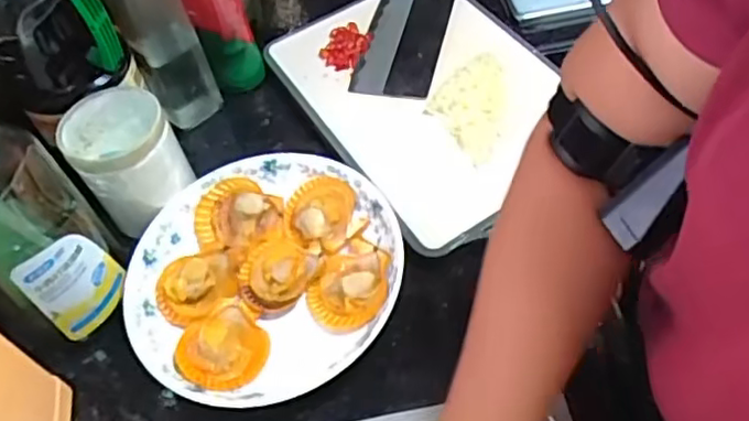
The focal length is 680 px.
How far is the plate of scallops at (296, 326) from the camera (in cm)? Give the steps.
Edge pixels: (124, 282), (402, 280)
Physical span ≈ 23.5 cm
Span in the image = √((402 − 124)² + (282 − 280)²) = 278 px
Depth = focal length × physical span ÷ span in the image = 680 × 23.5 ÷ 278 = 57.5 cm
